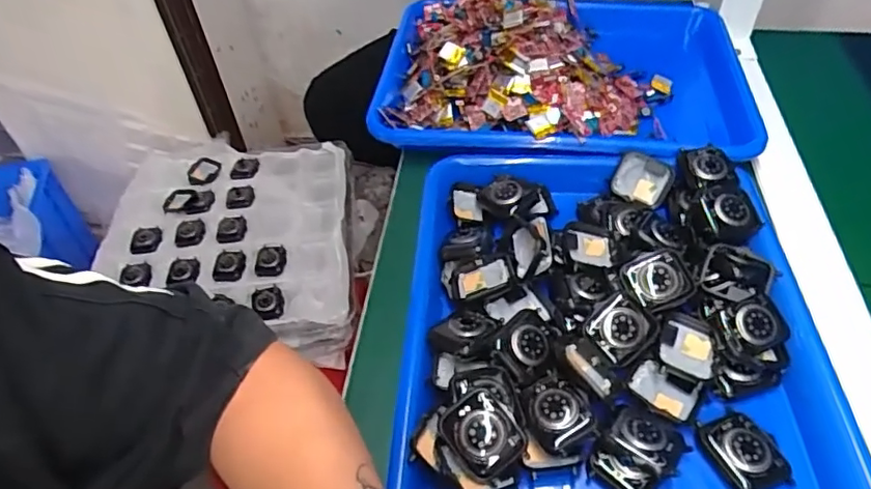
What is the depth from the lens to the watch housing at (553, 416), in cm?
33.6
